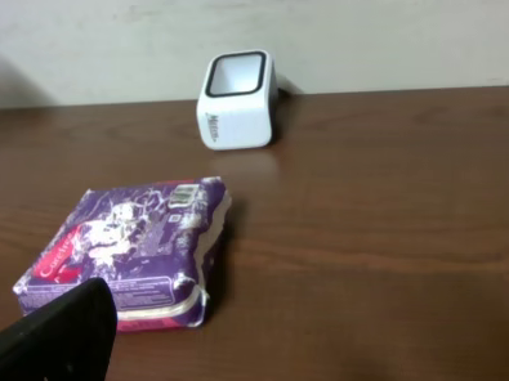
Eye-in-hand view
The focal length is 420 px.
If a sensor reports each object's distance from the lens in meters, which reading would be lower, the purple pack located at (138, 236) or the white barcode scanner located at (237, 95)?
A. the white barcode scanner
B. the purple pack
B.
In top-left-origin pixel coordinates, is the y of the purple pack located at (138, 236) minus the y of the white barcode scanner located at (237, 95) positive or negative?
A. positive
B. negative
A.
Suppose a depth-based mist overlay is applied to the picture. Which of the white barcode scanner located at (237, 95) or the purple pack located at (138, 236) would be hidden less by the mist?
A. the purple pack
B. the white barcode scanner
A.
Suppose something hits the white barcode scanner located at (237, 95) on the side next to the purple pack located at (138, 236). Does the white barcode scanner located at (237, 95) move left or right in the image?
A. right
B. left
A.
